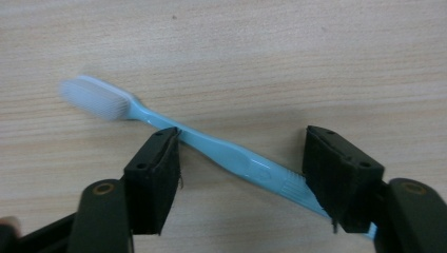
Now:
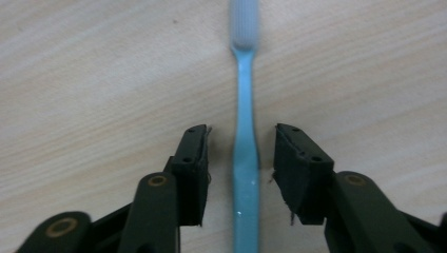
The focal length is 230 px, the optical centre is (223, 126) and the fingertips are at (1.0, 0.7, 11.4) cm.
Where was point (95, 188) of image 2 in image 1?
[44, 162]
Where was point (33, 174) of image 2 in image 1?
out of view
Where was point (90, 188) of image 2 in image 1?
[38, 161]
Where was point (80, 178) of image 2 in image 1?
[30, 149]
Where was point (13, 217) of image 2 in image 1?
out of view
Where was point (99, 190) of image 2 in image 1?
[48, 166]
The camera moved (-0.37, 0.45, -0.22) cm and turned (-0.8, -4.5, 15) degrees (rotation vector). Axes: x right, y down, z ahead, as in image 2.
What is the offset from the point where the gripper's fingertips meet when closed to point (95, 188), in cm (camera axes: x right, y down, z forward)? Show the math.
Match in image 1: (44, 162)
Lens distortion: small
Corrected for the turn = (44, 162) rotated by (0.8, 4.5, -15) degrees = (86, 197)
Disparity in x = 86 - 95 = -9 px, too small to triangulate
Depth by eye ≈ 11.9 cm
Right of the camera = (x - centre x) * depth / focal length = (95 - 223) * 11.9 / 230 = -6.6 cm
Down from the camera = (y - centre y) * depth / focal length = (188 - 126) * 11.9 / 230 = 3.2 cm
Offset = (right, down, depth) - fingertips = (-6.6, 3.2, 11.9) - (1.0, 0.7, 11.4) = (-7.6, 2.5, 0.5) cm
Is that point where the fingertips would close? no
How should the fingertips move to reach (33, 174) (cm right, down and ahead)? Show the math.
Match in image 1: out of view, so can't triangulate
Depth by eye ≈ 12.0 cm
Right of the camera ≈ -10.1 cm
Down from the camera ≈ 2.5 cm
Offset = (right, down, depth) - fingertips = (-10.1, 2.5, 12.0) - (1.0, 0.7, 11.4) = (-11.1, 1.8, 0.6) cm
Is that point where the fingertips would close? no
